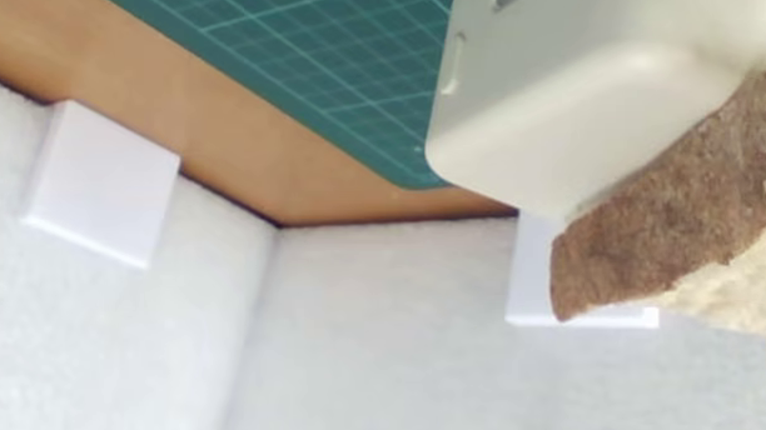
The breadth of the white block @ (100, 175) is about 7.7 centimeters.
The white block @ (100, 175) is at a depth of 49.2 centimeters.
